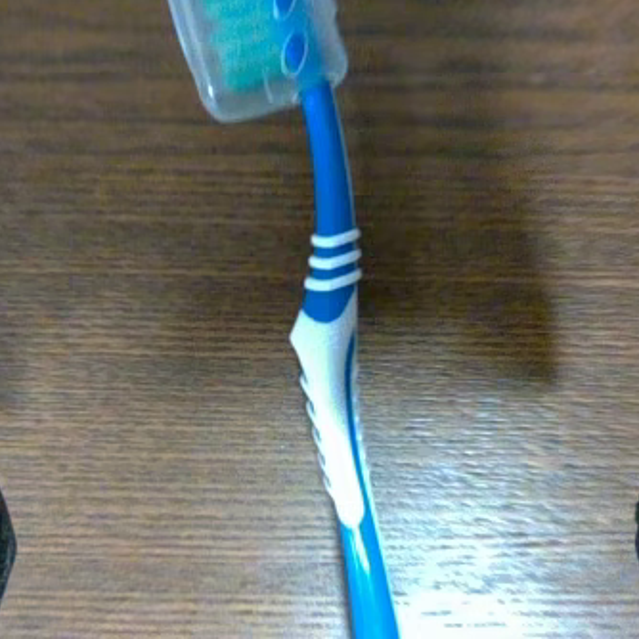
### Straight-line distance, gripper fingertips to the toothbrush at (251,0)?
Approx. 0.079m.

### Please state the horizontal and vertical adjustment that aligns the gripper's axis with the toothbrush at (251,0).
Left 0.009m / up 0.072m.

